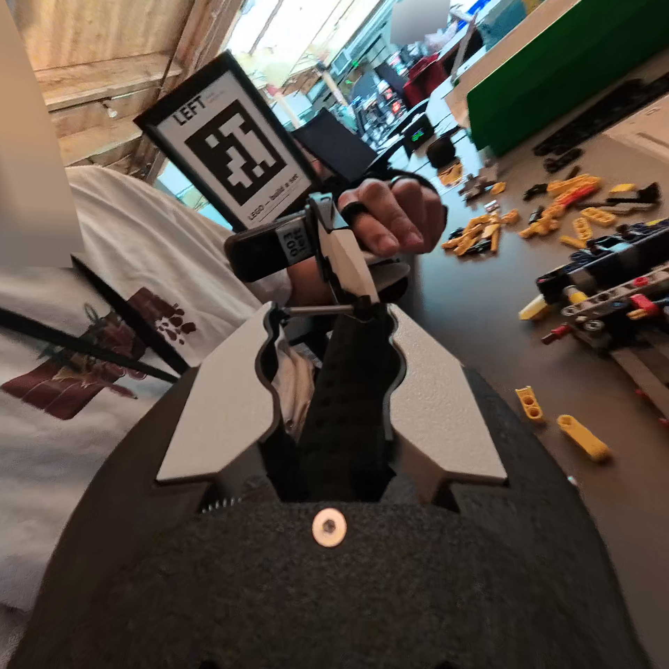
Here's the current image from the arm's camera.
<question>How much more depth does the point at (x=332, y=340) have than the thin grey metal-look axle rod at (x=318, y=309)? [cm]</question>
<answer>Something like 18.3 cm.</answer>
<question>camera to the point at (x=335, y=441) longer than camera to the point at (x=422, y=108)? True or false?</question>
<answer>false</answer>
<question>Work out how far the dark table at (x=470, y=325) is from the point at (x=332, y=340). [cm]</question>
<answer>Roughly 15.0 cm.</answer>
